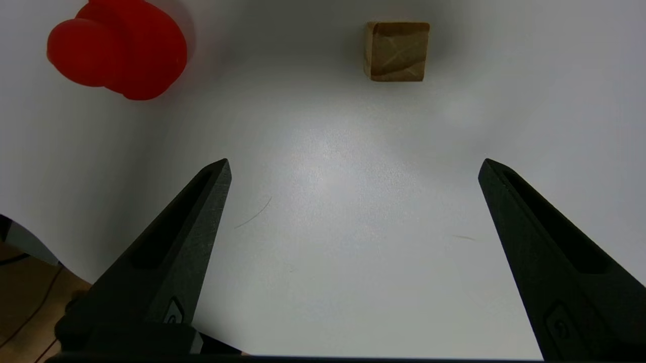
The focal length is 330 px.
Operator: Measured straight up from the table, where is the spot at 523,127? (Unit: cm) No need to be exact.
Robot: 0 cm
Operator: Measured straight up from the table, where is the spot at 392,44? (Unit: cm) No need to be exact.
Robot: 3 cm
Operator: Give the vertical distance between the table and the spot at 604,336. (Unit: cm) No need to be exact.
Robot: 14 cm
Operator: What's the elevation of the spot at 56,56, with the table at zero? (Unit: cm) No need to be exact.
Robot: 4 cm
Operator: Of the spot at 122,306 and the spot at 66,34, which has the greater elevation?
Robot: The spot at 122,306
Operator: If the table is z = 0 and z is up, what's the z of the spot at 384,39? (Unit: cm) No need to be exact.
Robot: 3 cm
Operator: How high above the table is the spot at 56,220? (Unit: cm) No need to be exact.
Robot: 0 cm
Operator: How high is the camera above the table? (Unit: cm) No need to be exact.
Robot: 18 cm
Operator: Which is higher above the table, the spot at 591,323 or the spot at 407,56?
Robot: The spot at 591,323
